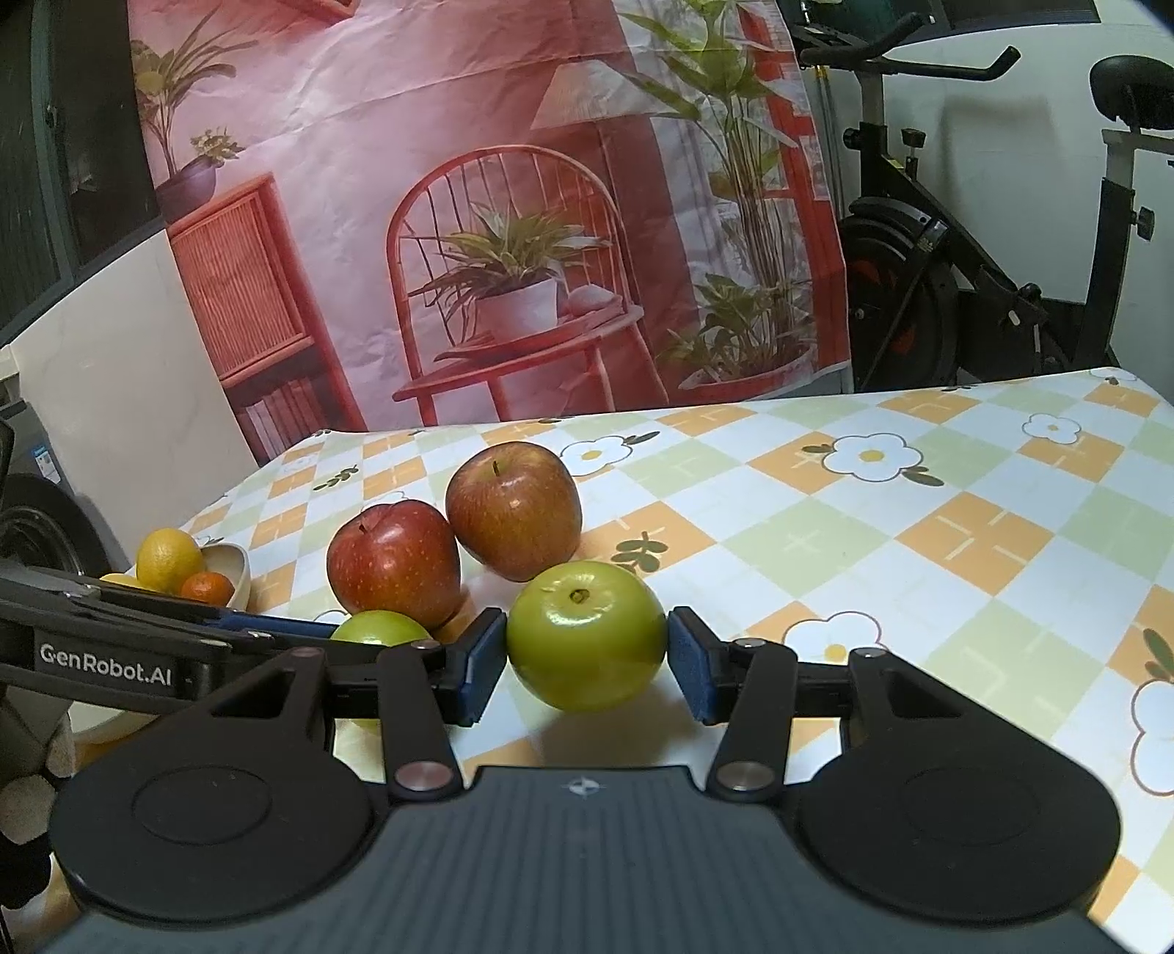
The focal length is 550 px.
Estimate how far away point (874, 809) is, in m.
0.04
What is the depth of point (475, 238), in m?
0.81
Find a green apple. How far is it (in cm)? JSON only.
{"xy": [585, 627], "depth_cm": 13.1}
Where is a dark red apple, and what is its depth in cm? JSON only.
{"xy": [397, 558], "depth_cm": 20.8}
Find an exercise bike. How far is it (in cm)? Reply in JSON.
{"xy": [915, 326], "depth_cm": 100.5}
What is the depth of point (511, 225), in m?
0.82
